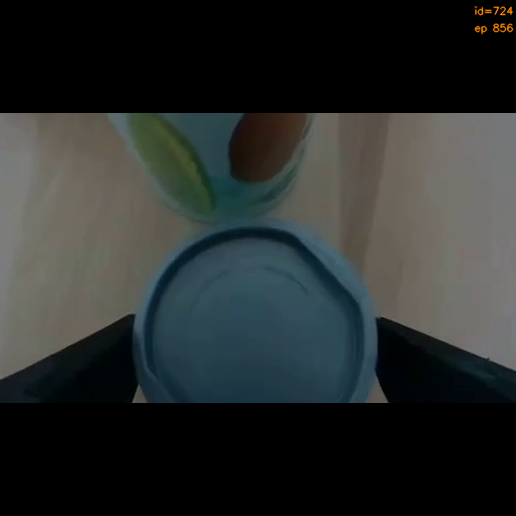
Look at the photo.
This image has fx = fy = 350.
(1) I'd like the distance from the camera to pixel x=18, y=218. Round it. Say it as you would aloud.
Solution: Twelve centimetres.
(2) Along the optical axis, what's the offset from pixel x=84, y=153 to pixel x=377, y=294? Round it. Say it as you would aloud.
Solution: Four centimetres.
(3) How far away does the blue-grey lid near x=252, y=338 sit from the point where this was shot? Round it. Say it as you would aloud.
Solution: Nine centimetres.
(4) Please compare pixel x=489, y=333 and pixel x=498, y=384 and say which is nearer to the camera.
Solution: Pixel x=498, y=384.
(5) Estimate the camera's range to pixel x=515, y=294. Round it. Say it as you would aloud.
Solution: Seventeen centimetres.
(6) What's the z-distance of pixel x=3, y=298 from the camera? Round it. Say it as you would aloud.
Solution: Twelve centimetres.
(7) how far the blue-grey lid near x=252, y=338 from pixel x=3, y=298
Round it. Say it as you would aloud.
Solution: Nine centimetres.
